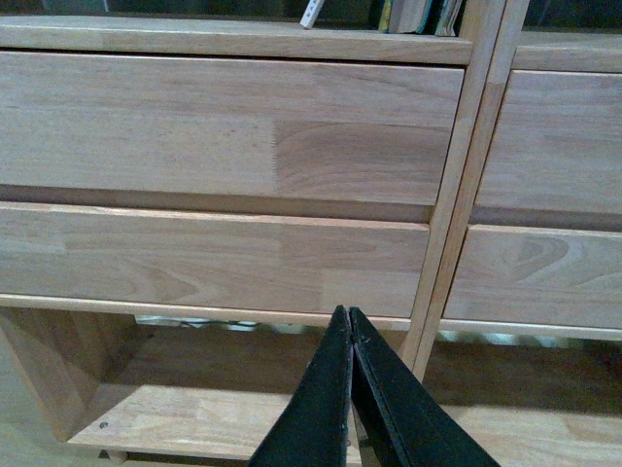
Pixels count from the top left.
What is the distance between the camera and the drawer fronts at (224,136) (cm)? 36.0 centimetres
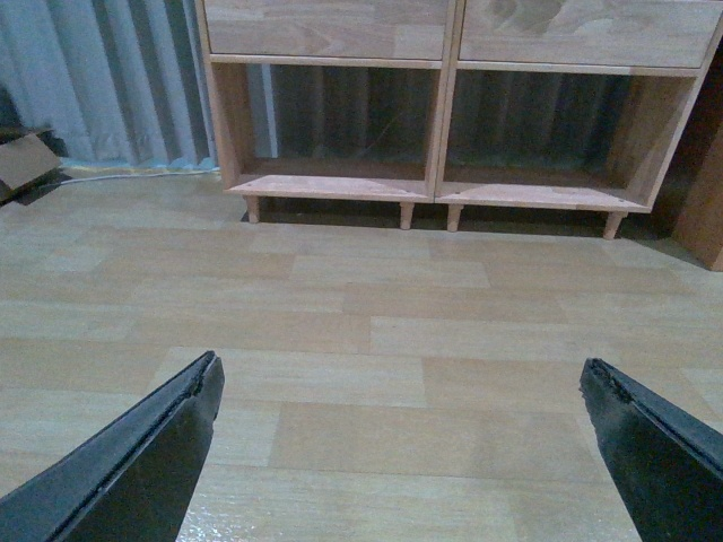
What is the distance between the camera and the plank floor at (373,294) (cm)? 104.5 centimetres
